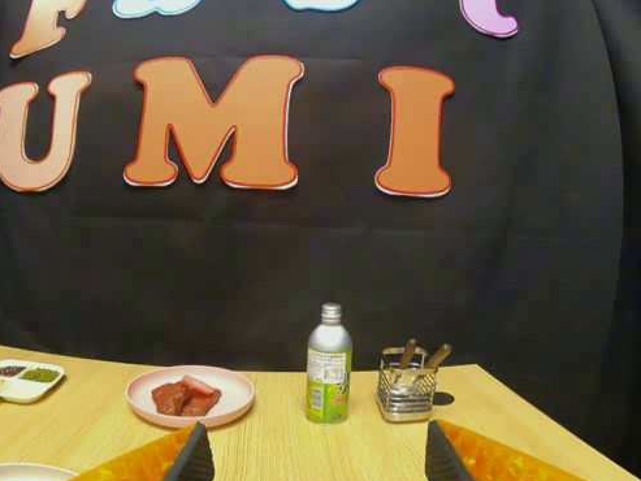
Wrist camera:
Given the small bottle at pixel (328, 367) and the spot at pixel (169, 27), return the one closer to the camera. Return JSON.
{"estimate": "small bottle at pixel (328, 367)"}
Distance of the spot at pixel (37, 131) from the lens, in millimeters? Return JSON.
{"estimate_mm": 848}
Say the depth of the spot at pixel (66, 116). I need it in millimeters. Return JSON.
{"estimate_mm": 841}
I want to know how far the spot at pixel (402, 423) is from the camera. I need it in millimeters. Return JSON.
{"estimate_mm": 585}
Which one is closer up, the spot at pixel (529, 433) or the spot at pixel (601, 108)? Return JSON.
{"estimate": "spot at pixel (529, 433)"}
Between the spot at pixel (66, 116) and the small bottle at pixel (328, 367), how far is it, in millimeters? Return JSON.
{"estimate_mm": 859}
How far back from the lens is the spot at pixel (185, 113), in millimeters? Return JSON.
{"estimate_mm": 836}
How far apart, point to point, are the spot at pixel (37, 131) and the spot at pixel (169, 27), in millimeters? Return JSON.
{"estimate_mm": 429}
